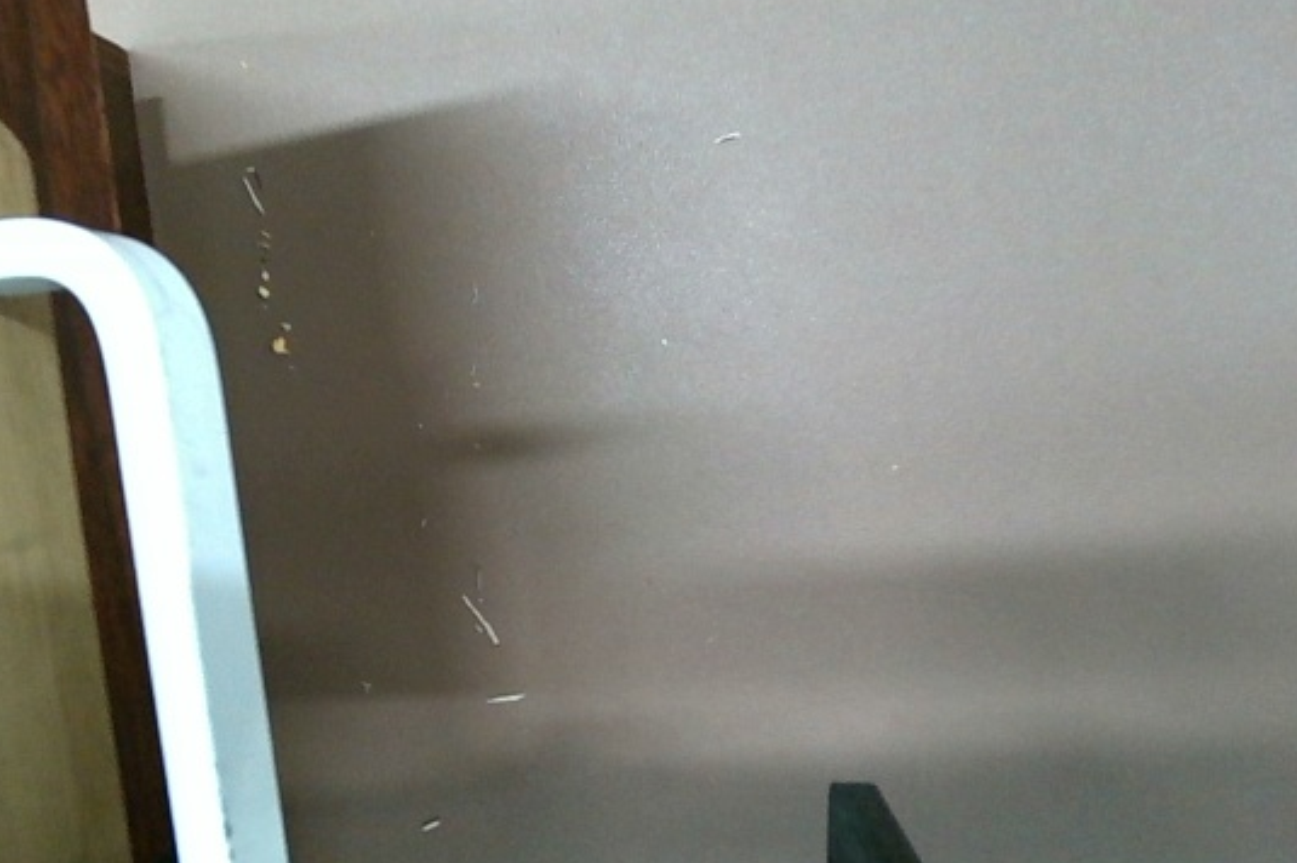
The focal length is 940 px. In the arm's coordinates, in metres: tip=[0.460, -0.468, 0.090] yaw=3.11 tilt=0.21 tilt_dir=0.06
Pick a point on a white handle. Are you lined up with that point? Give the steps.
White handle: at (144, 306)
Spot straight below the gripper: (651, 634)
Offset right in the image ≈ -0.033 m
Offset up in the image ≈ 0.086 m
Image right, in the arm's axes = (cos(yaw), sin(yaw)) = (cos(3.11), sin(3.11)) = (-1.000, 0.032)
Image up, in the arm's axes = (-sin(yaw), cos(yaw)) = (-0.032, -1.000)
Move = offset right · image right + offset up · image up = -0.033 · (-1.000, 0.032) + 0.086 · (-0.032, -1.000) = (0.030, -0.087) m
Target = tip + move = (0.460, -0.468) + (0.030, -0.087) = (0.490, -0.555) m
Distance to move = √(0.030² + (-0.087)²) = 0.092 m
Lined up (within 0.02 m)? 0.092 ≥ 0.02, so no
